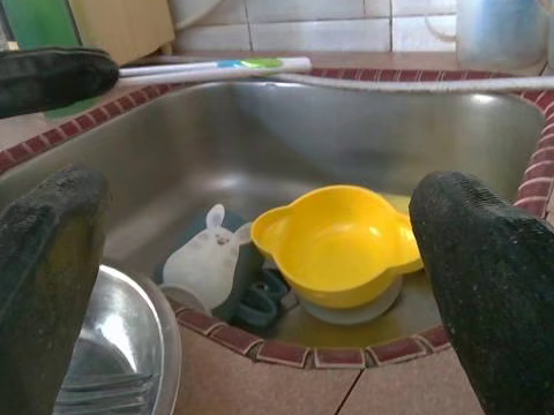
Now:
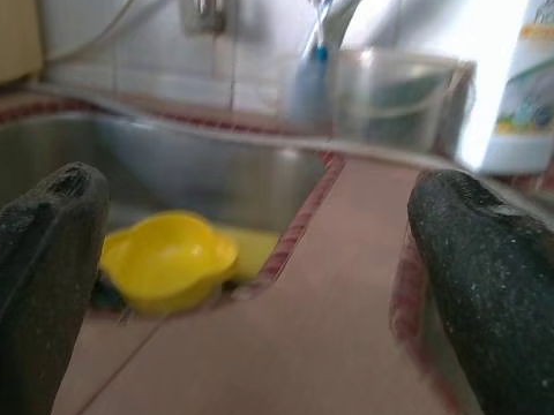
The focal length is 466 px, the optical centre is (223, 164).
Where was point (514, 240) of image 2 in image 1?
on the gripper
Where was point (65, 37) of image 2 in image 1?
[193, 1]
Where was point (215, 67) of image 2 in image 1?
[367, 4]
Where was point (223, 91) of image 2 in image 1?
[380, 32]
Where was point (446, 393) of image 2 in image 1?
out of view
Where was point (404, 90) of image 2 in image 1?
out of view
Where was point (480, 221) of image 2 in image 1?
on the gripper
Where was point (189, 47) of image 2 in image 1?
out of view
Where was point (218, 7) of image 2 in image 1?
out of view
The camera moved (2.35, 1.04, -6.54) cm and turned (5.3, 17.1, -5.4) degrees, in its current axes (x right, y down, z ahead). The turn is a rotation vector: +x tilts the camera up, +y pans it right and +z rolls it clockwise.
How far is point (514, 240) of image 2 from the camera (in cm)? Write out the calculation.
In image 1: it moves with the camera, so can't triangulate
Estimated depth ≈ 6.9 cm
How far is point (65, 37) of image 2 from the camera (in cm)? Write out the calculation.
In image 1: (193, 1)
Lens distortion: small
With the camera's turn undone = (193, 1) rotated by (-5.3, -17.1, 5.4) degrees = (64, 31)
Shift in y = 31 - 37 = -6 px, too small to triangulate
Estimated depth ≈ 70.0 cm
